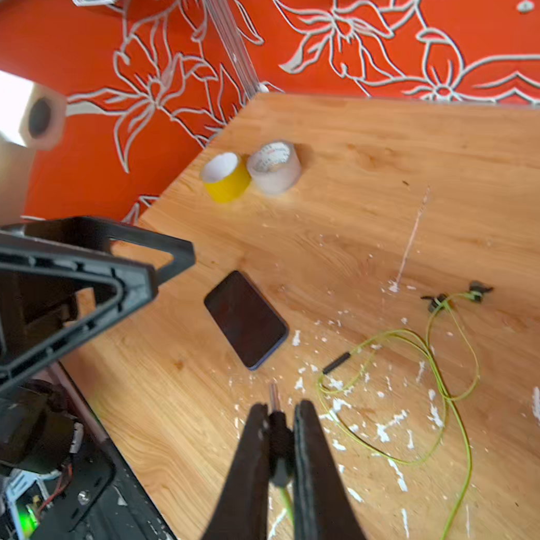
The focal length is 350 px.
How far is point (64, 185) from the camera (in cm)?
68.2
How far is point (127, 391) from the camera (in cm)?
49.4
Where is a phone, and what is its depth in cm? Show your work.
Position in the image: (254, 328)
Opposite edges: (225, 336), (266, 301)
Span in the image = √((266 − 225)² + (336 − 301)²) = 54 px
True span ≈ 7.2 cm
Distance from the camera = focal length × true span / span in the image = 350 × 7.2 / 54 = 46.7 cm
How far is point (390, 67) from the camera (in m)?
0.691
